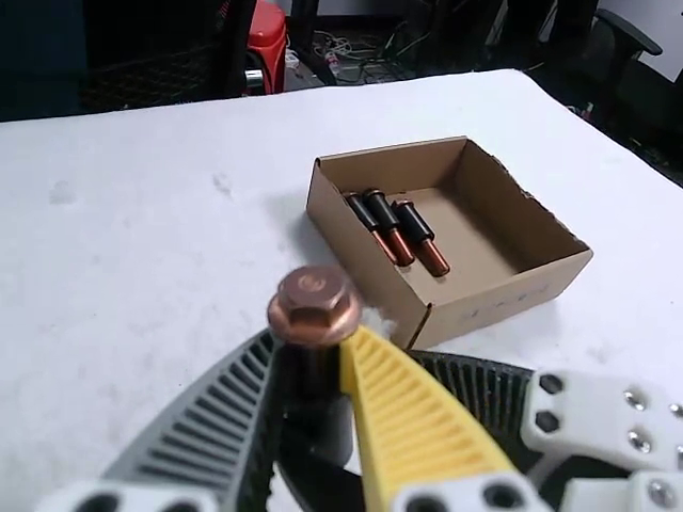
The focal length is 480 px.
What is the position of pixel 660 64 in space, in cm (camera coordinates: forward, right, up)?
(200.9, 132.2, 80.3)

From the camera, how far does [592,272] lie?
38.6 cm

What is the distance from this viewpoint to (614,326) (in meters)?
0.35

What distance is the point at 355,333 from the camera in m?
0.12

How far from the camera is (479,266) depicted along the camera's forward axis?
36.8 cm

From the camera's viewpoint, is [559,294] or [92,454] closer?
[92,454]

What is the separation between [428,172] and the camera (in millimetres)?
419

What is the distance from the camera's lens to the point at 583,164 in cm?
50.9

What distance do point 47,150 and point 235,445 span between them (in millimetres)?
374

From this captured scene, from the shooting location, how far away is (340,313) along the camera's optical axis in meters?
0.11

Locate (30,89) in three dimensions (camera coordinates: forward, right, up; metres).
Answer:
(0.402, -0.261, 0.140)

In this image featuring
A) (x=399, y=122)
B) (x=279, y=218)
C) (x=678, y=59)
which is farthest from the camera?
(x=678, y=59)

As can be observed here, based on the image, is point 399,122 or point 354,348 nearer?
point 354,348

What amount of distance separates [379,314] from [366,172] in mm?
128

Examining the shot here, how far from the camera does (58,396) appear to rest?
0.24 metres

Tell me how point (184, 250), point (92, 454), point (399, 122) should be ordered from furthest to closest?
point (399, 122), point (184, 250), point (92, 454)

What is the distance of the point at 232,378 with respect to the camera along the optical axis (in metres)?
0.10

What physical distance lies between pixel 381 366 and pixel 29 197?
1.086ft

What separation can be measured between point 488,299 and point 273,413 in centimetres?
23.4

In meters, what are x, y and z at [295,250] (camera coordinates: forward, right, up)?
(0.345, -0.035, 0.005)

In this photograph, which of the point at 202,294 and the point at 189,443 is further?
the point at 202,294

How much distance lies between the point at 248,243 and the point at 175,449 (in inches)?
10.27
